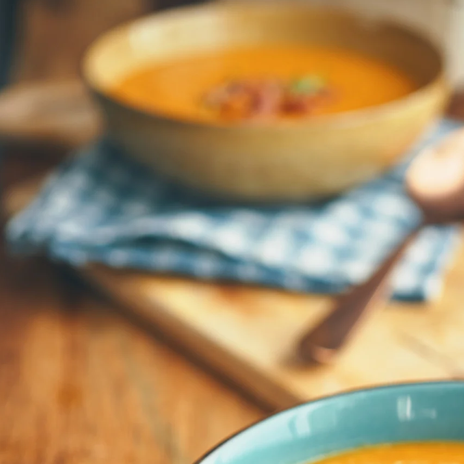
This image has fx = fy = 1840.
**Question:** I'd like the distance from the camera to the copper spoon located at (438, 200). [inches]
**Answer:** The camera is 33.0 in from the copper spoon located at (438, 200).

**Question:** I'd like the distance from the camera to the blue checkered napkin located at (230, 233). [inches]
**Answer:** The camera is 32.7 in from the blue checkered napkin located at (230, 233).

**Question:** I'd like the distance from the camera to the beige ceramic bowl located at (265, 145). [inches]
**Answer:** The camera is 32.4 in from the beige ceramic bowl located at (265, 145).

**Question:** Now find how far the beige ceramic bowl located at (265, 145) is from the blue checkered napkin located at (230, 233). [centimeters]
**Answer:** ~4.3 cm

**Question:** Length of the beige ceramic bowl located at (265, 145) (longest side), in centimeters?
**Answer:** Around 16.0 cm, longest side.

